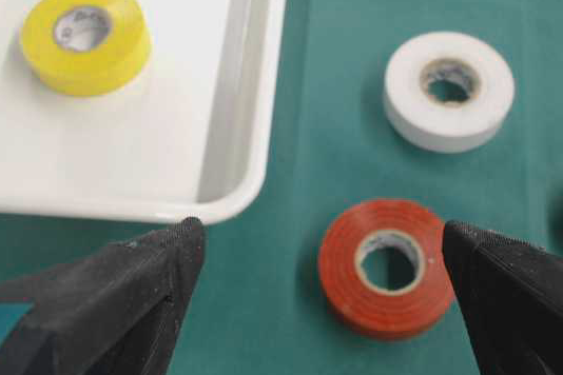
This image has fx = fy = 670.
For my lab report, what is the width of the white tape @ (449, 83)? Answer in mm.

77 millimeters

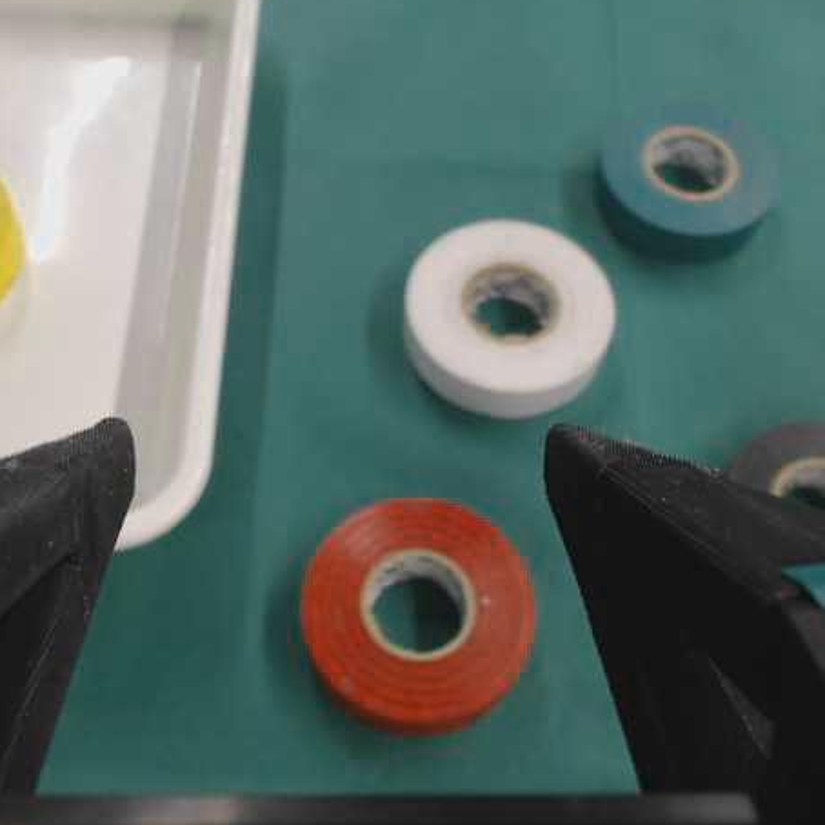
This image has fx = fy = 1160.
For my lab report, what is the width of the red tape @ (411, 693)? Answer in mm.

74 millimeters

